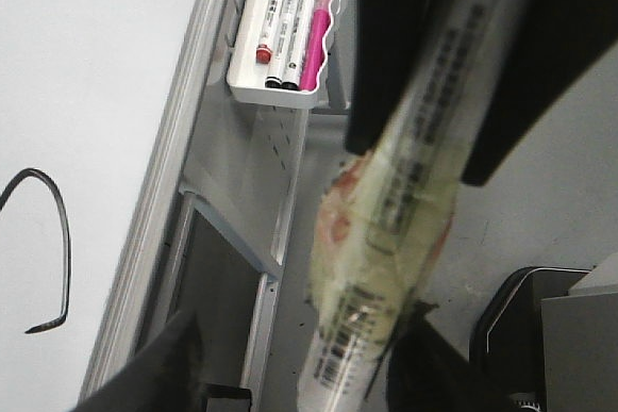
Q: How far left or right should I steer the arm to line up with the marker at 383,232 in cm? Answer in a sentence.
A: The sideways correction needed to align the end effector with the marker at 383,232 is 1.5 centimetres right.
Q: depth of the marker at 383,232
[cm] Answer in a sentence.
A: The camera depth at the marker at 383,232 is 9.0 centimetres.
